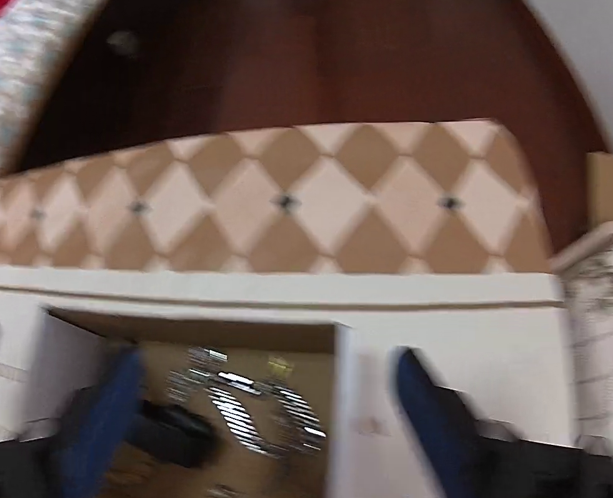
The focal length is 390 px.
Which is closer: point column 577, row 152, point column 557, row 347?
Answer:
point column 557, row 347
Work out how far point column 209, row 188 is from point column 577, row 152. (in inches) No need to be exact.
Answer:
about 38 in
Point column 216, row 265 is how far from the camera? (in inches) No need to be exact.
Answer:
about 10 in
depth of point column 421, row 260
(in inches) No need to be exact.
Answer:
about 10 in
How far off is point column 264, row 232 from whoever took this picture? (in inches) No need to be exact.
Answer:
about 11 in
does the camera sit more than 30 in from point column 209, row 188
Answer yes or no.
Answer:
no
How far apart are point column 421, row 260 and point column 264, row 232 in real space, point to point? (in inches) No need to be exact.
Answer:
about 4 in
